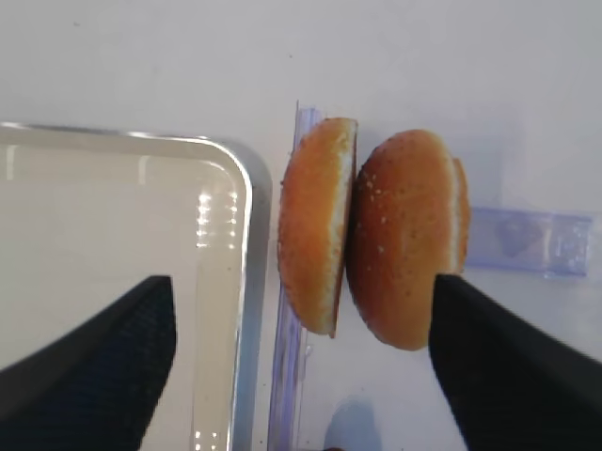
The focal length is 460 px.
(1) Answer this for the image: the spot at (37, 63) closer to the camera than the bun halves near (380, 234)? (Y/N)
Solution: N
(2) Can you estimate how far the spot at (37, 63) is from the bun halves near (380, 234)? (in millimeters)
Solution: Close to 224 millimeters.
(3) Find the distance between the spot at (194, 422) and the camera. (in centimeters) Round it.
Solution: Depth: 26 centimeters.
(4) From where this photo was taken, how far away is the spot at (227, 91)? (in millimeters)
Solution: Approximately 260 millimeters.
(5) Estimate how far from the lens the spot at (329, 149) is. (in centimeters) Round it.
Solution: Looks like 17 centimeters.
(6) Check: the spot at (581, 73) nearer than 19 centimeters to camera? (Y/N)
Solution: N
